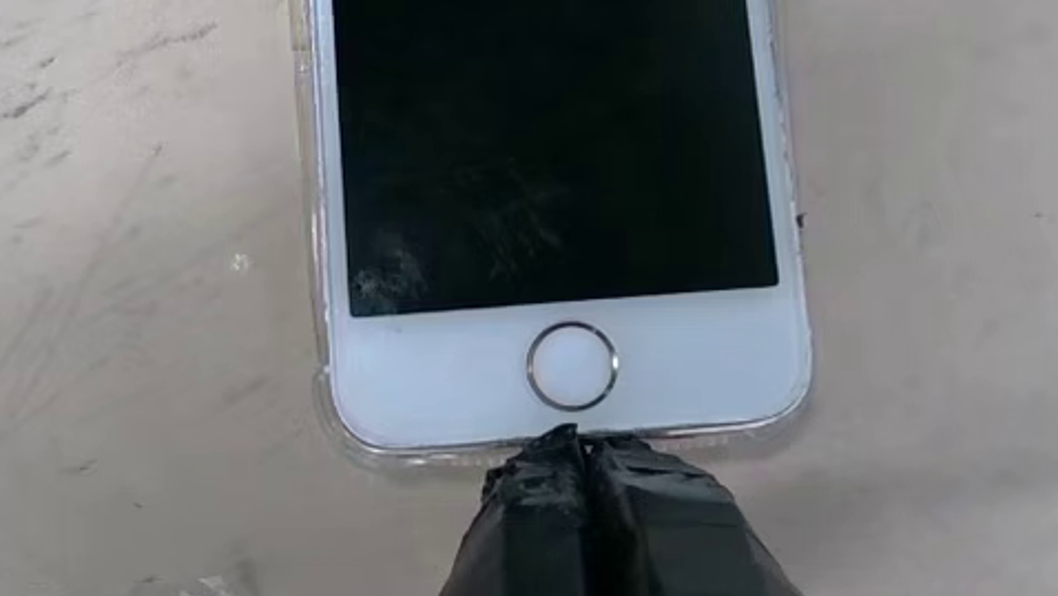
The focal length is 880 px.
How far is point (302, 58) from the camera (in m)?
0.11
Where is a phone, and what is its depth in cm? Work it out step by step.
Pixel: (558, 240)
Opposite edges: (308, 168), (785, 132)
Span in pixels = √((785 − 308)² + (168 − 132)²) = 478 px
True span ≈ 6.0 cm
Distance from the camera = focal length × true span / span in pixels = 880 × 6.0 / 478 = 11.0 cm
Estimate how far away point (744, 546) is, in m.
0.07
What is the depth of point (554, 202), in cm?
10.6
